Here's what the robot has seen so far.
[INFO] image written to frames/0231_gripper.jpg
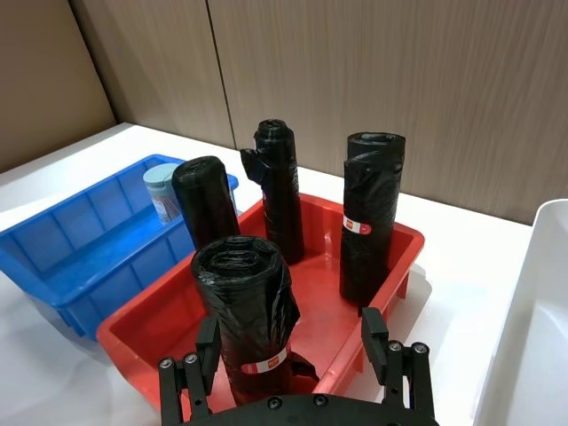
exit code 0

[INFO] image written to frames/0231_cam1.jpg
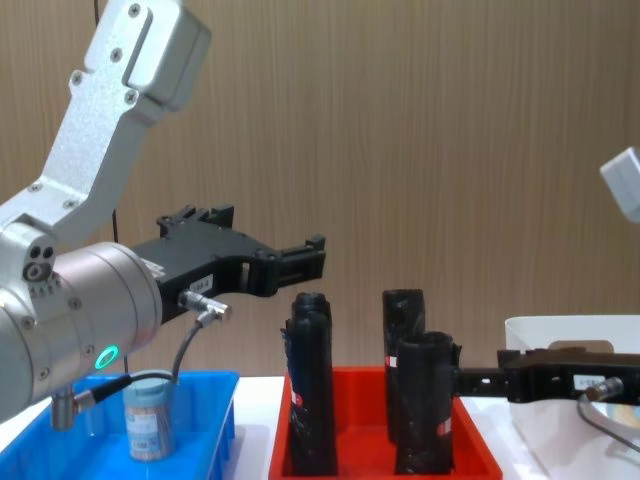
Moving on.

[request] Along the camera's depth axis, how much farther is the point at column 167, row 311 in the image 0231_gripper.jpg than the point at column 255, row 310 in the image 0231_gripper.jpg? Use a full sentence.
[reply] Behind the point at column 255, row 310 in the image 0231_gripper.jpg, at a greater camera distance, sits the point at column 167, row 311 in the image 0231_gripper.jpg, by 5.3 in.
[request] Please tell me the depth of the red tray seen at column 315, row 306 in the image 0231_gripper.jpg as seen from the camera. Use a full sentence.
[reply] Relative to the camera, the red tray seen at column 315, row 306 in the image 0231_gripper.jpg sits at a depth of 13.8 in.
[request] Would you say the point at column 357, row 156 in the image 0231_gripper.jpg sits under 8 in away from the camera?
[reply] no
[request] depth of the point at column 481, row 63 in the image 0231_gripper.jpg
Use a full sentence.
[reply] In camera coordinates, the point at column 481, row 63 in the image 0231_gripper.jpg has a depth of 14.3 in.
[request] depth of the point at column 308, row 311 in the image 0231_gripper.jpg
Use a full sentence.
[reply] The z-distance from the camera to the point at column 308, row 311 in the image 0231_gripper.jpg is 13.7 in.
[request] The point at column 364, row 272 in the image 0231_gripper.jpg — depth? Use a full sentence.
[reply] The depth of the point at column 364, row 272 in the image 0231_gripper.jpg is 12.5 in.
